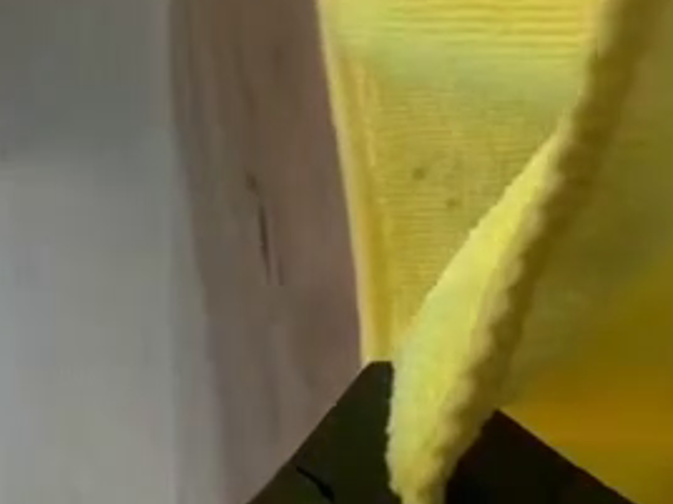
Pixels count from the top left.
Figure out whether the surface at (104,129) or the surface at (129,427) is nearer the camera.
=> surface at (104,129)
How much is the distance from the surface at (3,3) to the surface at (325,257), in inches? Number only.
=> 3.3
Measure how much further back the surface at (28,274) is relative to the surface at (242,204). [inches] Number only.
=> 1.0
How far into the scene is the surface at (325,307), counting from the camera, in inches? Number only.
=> 6.5
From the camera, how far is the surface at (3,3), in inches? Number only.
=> 6.6
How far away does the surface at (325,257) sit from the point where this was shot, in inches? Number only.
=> 6.3
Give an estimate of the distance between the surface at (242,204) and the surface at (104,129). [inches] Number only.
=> 1.3
